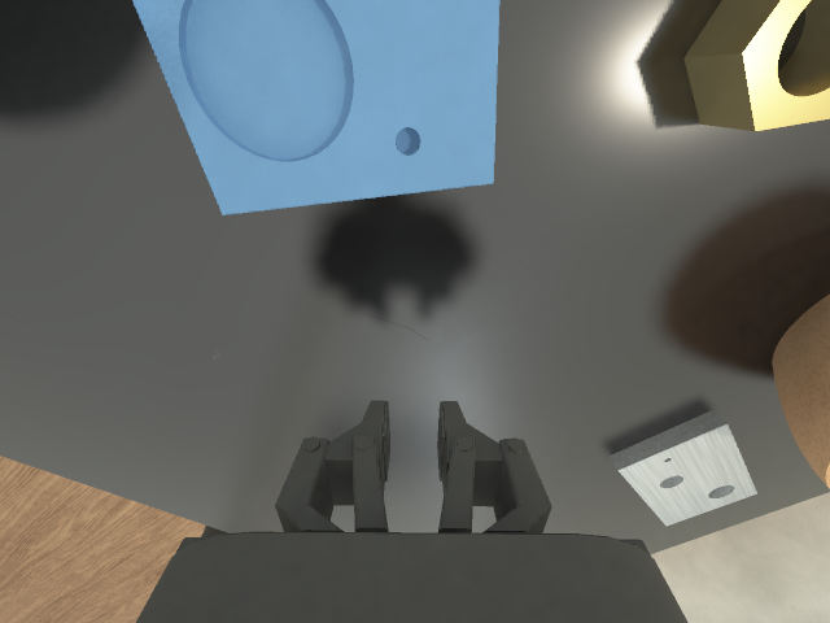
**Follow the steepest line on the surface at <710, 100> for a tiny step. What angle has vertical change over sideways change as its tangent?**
About 90°

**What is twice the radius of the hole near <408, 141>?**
About 0.3in

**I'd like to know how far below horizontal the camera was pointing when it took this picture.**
About 56°

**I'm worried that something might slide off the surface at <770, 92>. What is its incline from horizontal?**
About 0°

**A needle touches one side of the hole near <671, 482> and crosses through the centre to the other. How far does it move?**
About 0.6in

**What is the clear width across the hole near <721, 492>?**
About 0.7in

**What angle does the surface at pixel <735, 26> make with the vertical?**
About 0°

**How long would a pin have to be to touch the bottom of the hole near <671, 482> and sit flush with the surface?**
About 0.2in

